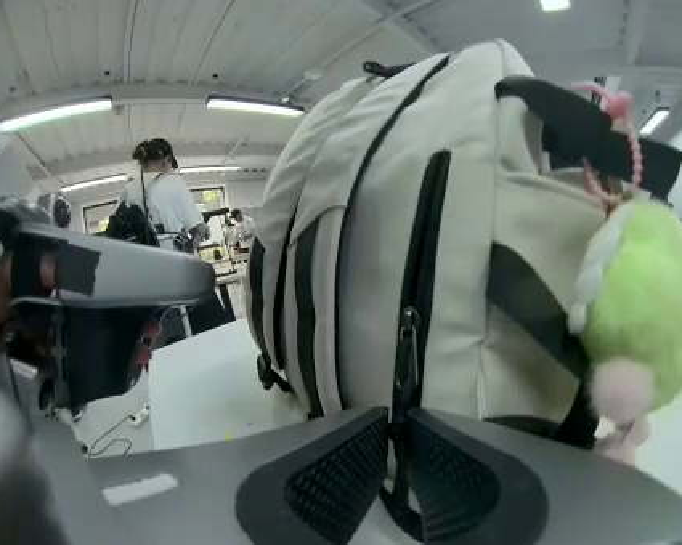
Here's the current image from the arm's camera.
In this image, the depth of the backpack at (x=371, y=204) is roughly 136 mm.
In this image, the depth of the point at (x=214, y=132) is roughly 3522 mm.
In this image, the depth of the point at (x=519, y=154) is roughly 91 mm.
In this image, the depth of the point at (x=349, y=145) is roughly 167 mm.
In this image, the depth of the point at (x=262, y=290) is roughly 228 mm.
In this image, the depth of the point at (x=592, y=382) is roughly 49 mm.
